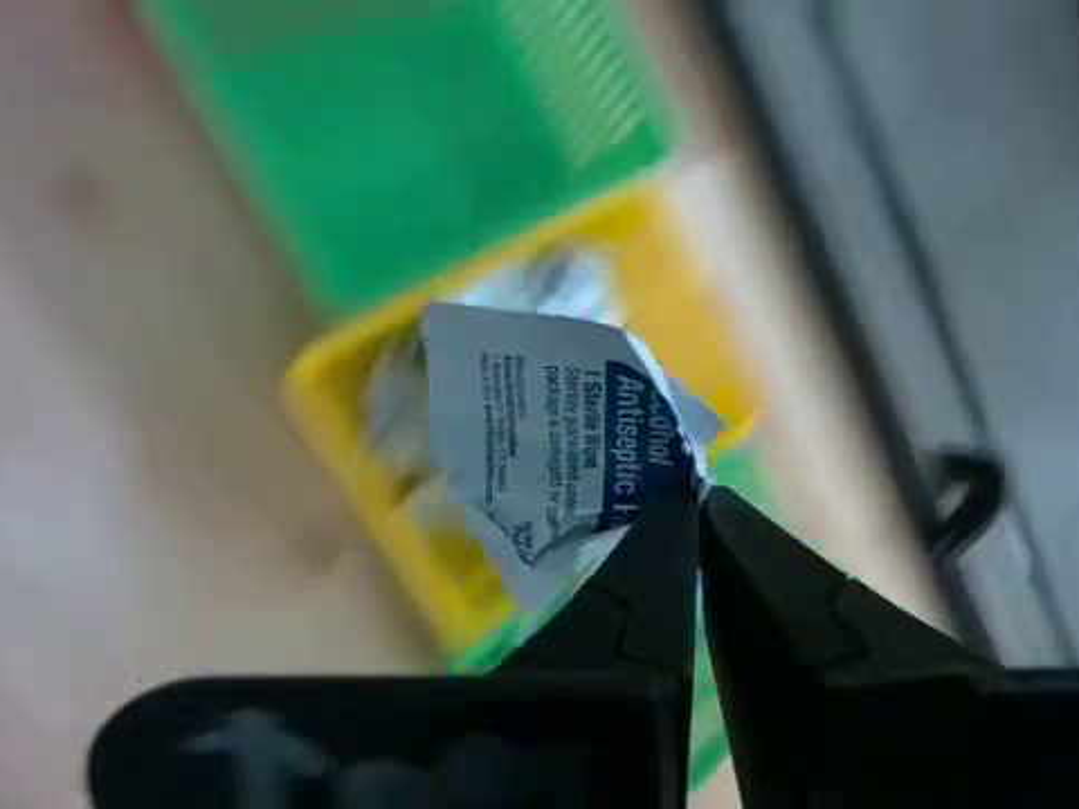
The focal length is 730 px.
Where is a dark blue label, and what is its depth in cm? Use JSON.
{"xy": [648, 459], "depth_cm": 10.9}
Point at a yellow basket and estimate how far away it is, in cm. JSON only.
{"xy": [628, 225], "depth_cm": 31.4}
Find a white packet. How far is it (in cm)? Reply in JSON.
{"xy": [563, 441], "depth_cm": 11.2}
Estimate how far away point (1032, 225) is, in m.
2.173
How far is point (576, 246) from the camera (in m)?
0.292
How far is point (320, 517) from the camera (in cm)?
28.2
